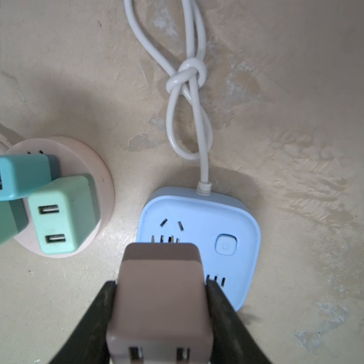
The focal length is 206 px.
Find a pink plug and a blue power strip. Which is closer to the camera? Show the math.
Pink plug: at (159, 314), depth: about 7.9 cm
Blue power strip: at (234, 221), depth: about 15.6 cm
Compare the depths: 7.9 < 15.6
Answer: pink plug
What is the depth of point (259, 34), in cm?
15.3
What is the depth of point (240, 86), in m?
0.162
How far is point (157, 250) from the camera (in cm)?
10.6
